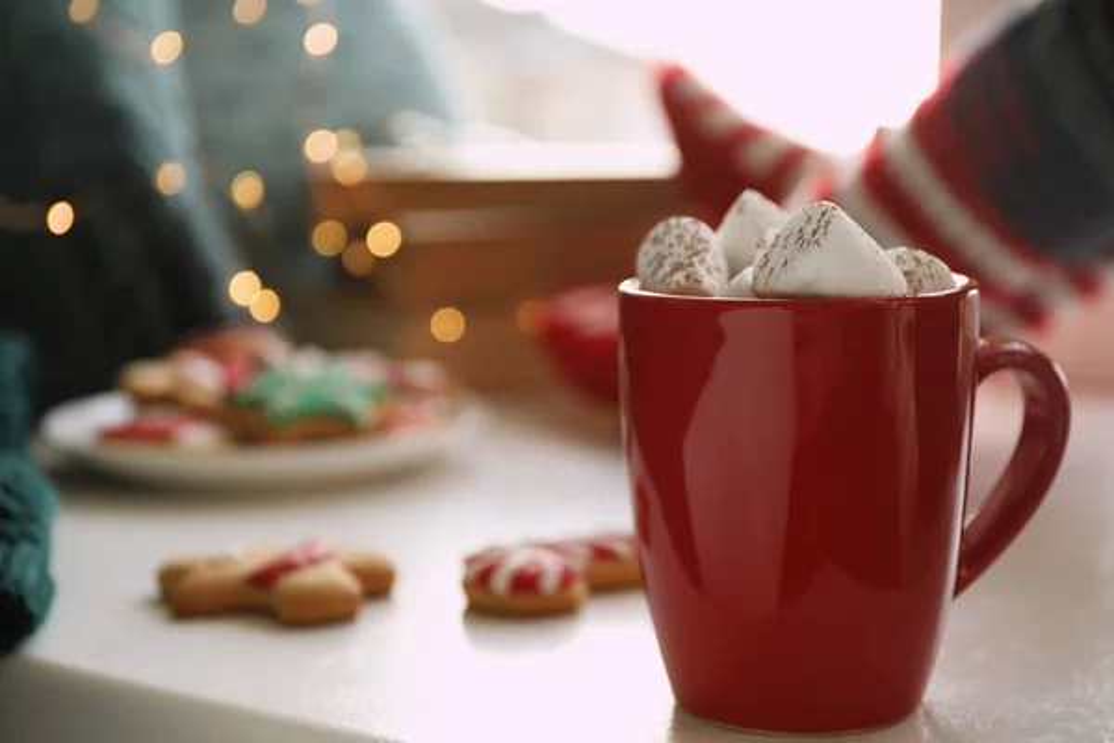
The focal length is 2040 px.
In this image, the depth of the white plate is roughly 841 millimetres.
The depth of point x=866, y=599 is 594 millimetres.
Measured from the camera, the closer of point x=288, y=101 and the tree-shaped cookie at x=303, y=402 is the tree-shaped cookie at x=303, y=402.
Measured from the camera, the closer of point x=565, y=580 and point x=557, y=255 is point x=565, y=580.
